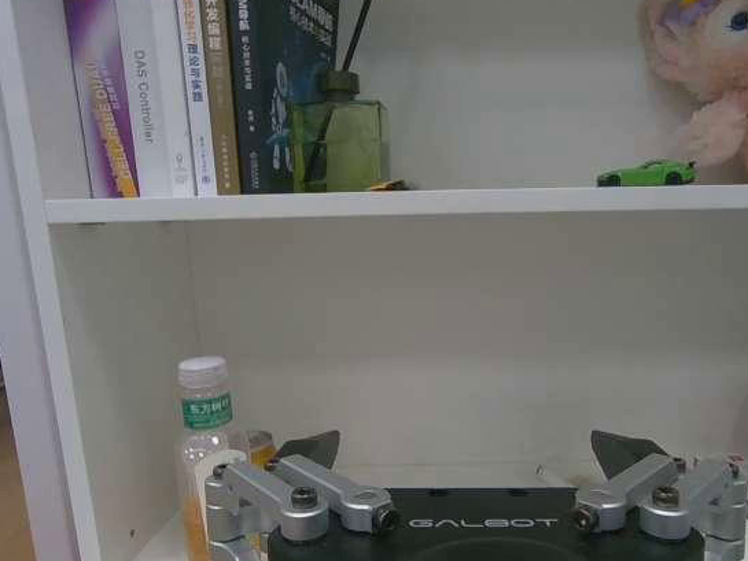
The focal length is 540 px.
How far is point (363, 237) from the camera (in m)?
0.660
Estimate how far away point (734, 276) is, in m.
0.671
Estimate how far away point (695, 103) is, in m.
0.628
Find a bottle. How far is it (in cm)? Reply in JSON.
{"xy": [341, 132], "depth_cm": 51.5}
